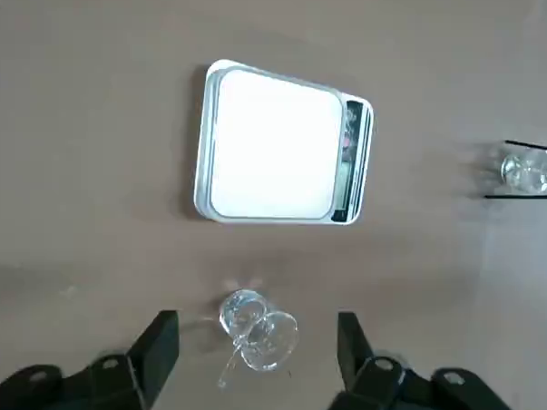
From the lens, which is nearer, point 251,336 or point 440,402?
point 440,402

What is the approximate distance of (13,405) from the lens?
86mm

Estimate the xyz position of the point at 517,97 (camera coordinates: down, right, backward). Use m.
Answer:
(-0.180, 0.409, -0.581)

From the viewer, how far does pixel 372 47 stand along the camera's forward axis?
42.5 cm

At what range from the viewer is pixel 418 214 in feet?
1.647

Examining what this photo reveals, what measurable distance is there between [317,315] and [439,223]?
0.793 feet

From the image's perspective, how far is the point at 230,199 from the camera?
328mm

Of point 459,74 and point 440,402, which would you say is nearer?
point 440,402

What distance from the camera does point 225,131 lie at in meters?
0.318

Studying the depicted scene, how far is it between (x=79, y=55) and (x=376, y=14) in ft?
1.080

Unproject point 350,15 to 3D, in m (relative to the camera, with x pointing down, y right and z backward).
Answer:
(-0.218, 0.089, -0.404)

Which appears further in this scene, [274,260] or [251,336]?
[274,260]

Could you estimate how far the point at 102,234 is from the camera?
0.312 meters

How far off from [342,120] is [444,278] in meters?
0.335

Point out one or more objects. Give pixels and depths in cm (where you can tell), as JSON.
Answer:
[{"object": "beaker", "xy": [258, 329]}, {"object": "balance", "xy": [277, 145], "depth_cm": 34.3}]

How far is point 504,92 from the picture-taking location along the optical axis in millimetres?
562

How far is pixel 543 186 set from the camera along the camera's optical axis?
1.871 ft

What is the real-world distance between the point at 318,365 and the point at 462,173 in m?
0.356
